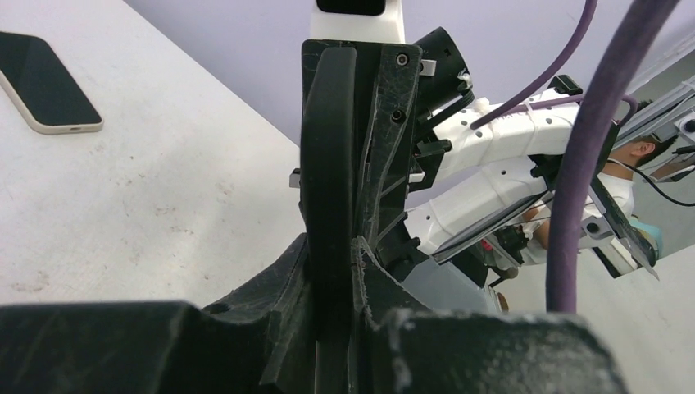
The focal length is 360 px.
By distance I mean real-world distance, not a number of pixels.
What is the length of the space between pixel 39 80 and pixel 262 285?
498 mm

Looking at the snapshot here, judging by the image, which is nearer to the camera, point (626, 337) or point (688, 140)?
point (688, 140)

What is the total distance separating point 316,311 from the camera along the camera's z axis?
3.99 inches

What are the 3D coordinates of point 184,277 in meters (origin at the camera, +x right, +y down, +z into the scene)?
(-0.186, 0.088, 0.408)

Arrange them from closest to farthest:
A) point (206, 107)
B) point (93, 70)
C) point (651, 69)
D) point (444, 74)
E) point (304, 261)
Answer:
point (304, 261) → point (444, 74) → point (93, 70) → point (206, 107) → point (651, 69)

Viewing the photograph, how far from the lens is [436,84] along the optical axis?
27.6 cm

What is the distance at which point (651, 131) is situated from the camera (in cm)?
68.5

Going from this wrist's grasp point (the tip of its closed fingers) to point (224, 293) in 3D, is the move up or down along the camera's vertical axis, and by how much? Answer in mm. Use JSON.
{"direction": "down", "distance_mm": 96}

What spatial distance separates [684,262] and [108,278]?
10.160ft

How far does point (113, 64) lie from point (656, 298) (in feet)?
10.123

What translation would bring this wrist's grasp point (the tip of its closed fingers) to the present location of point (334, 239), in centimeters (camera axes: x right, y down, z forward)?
(0.2, -0.7, -5.6)

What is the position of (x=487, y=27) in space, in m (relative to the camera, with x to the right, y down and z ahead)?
(0.267, -0.328, 0.663)

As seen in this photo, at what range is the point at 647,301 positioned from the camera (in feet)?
7.596

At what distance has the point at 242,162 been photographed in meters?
0.608

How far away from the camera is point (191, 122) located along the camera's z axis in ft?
1.886

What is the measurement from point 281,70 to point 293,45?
0.182ft

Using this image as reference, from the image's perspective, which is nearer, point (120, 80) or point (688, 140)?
point (120, 80)

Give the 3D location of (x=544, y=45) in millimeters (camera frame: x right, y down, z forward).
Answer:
(382, -299, 673)

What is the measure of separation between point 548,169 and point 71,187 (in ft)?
1.833

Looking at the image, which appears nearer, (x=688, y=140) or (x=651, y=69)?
(x=688, y=140)

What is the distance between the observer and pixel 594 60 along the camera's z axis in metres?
0.704

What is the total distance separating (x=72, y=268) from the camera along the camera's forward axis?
1.094 feet

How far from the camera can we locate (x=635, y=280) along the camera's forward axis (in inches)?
94.39

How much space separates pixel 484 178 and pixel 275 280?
1.496 ft

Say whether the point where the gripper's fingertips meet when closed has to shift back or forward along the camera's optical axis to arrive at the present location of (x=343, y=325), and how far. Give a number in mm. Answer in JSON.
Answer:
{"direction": "back", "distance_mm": 48}

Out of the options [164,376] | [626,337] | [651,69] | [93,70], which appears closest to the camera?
[164,376]

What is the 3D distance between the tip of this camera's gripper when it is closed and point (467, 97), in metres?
0.217
